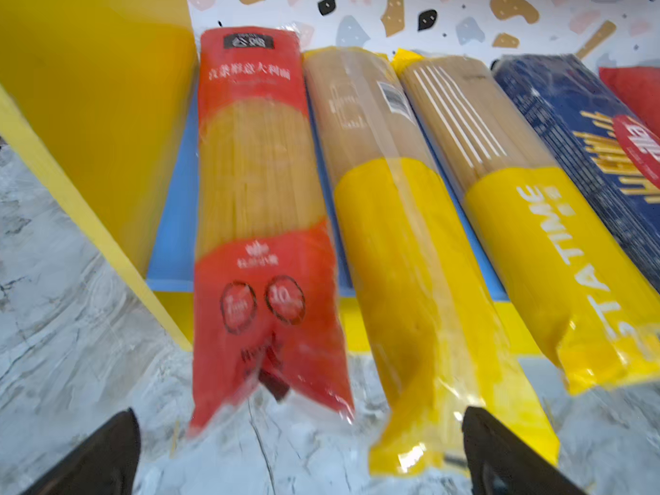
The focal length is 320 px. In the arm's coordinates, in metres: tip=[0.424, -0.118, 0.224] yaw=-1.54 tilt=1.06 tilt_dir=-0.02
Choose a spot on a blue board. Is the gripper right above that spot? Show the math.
Blue board: pixel (173, 195)
Where the gripper would land: (280, 465)
Error right in the image ≈ -0.081 m
Error up in the image ≈ 0.144 m
Image right, in the arm's axes = (cos(yaw), sin(yaw)) = (cos(-1.54), sin(-1.54)) = (0.031, -1.000)
Image up, in the arm's axes = (-sin(yaw), cos(yaw)) = (1.000, 0.031)
Move = error right · image right + error up · image up = -0.081 · (0.031, -1.000) + 0.144 · (1.000, 0.031) = (0.141, 0.085) m
Target = tip + move = (0.424, -0.118) + (0.141, 0.085) = (0.565, -0.033) m
Length of the move = √(0.141² + 0.085²) = 0.165 m
Lined up (within 0.02 m)? 0.165 ≥ 0.02, so no
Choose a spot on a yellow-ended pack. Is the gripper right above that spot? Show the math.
Yellow-ended pack: pixel (411, 244)
Where the gripper would land: (280, 465)
Error right in the image ≈ 0.060 m
Error up in the image ≈ 0.082 m
Image right, in the arm's axes = (cos(yaw), sin(yaw)) = (cos(-1.54), sin(-1.54)) = (0.031, -1.000)
Image up, in the arm's axes = (-sin(yaw), cos(yaw)) = (1.000, 0.031)
Move = error right · image right + error up · image up = 0.060 · (0.031, -1.000) + 0.082 · (1.000, 0.031) = (0.084, -0.057) m
Target = tip + move = (0.424, -0.118) + (0.084, -0.057) = (0.508, -0.175) m
Length of the move = √(0.084² + (-0.057)²) = 0.102 m
Lined up (within 0.02 m)? 0.102 ≥ 0.02, so no
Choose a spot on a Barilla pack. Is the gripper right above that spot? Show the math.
Barilla pack: pixel (646, 224)
Where the gripper would land: (280, 465)
Error right in the image ≈ 0.214 m
Error up in the image ≈ 0.107 m
Image right, in the arm's axes = (cos(yaw), sin(yaw)) = (cos(-1.54), sin(-1.54)) = (0.031, -1.000)
Image up, in the arm's axes = (-sin(yaw), cos(yaw)) = (1.000, 0.031)
Move = error right · image right + error up · image up = 0.214 · (0.031, -1.000) + 0.107 · (1.000, 0.031) = (0.114, -0.211) m
Target = tip + move = (0.424, -0.118) + (0.114, -0.211) = (0.538, -0.329) m
Length of the move = √(0.114² + (-0.211)²) = 0.240 m
Lined up (within 0.02 m)? 0.240 ≥ 0.02, so no
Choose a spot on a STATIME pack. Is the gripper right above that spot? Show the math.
STATIME pack: pixel (547, 253)
Where the gripper would land: (280, 465)
Error right in the image ≈ 0.141 m
Error up in the image ≈ 0.085 m
Image right, in the arm's axes = (cos(yaw), sin(yaw)) = (cos(-1.54), sin(-1.54)) = (0.031, -1.000)
Image up, in the arm's axes = (-sin(yaw), cos(yaw)) = (1.000, 0.031)
Move = error right · image right + error up · image up = 0.141 · (0.031, -1.000) + 0.085 · (1.000, 0.031) = (0.089, -0.138) m
Target = tip + move = (0.424, -0.118) + (0.089, -0.138) = (0.513, -0.256) m
Length of the move = √(0.089² + (-0.138)²) = 0.164 m
Lined up (within 0.02 m)? 0.164 ≥ 0.02, so no
